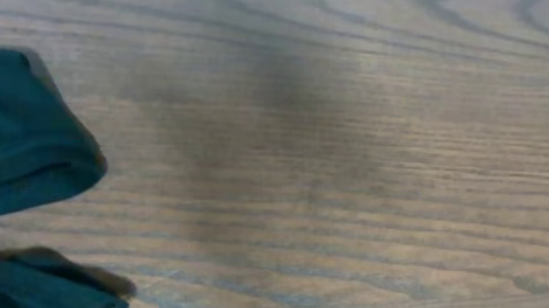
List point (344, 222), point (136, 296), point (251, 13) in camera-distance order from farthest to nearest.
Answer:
point (251, 13) → point (344, 222) → point (136, 296)

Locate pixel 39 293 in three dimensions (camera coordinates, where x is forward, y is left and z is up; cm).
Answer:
(26.3, 12.9, -7.8)

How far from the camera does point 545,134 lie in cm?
33.9

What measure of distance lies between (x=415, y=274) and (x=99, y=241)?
20.8 centimetres

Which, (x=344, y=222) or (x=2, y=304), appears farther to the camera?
(x=344, y=222)

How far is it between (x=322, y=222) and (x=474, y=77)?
0.180m

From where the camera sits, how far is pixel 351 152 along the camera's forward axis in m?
0.325

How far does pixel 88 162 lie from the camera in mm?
300

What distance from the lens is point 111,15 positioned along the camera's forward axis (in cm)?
35.3

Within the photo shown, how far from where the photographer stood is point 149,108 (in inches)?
12.94

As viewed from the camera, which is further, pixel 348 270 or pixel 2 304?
pixel 348 270

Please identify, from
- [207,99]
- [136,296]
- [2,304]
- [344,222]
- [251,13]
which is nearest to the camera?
[2,304]

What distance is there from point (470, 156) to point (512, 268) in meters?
0.089

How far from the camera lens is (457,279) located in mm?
296

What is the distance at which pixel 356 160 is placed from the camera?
1.060 ft

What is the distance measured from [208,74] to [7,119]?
12.8 centimetres

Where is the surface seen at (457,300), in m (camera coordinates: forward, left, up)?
(0.291, -0.127, -0.102)

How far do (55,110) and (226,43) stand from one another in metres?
0.126

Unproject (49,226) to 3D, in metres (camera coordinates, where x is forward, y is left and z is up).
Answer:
(0.297, 0.138, -0.046)

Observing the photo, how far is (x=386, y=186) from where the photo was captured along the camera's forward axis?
12.48 inches

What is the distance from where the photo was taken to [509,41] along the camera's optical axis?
0.369 m

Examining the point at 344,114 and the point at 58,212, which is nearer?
the point at 58,212

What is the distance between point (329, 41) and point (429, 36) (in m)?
0.087
